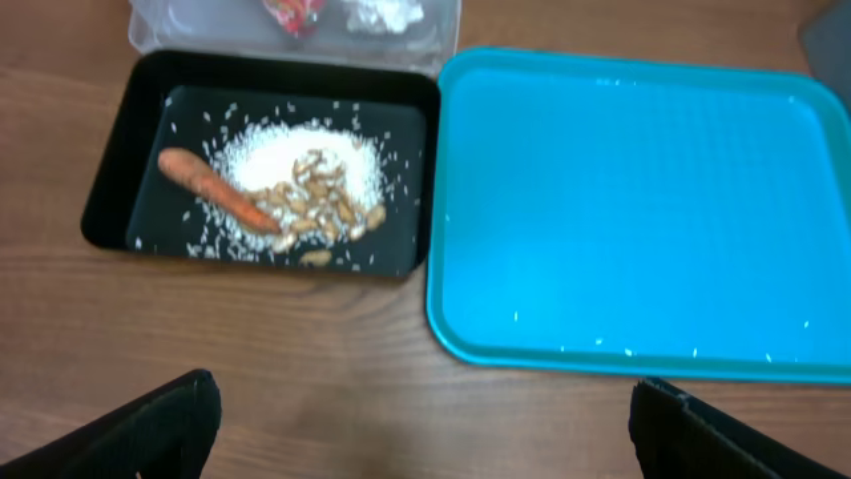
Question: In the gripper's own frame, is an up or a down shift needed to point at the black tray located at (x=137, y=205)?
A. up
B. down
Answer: B

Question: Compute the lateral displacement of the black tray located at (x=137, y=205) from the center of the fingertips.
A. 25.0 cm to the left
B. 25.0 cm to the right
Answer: A

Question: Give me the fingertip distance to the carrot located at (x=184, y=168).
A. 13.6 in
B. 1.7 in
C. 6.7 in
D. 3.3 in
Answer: A

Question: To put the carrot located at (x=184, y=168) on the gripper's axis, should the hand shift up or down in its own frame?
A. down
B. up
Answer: A

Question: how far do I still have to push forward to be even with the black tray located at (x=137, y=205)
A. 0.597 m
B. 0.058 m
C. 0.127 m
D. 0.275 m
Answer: D

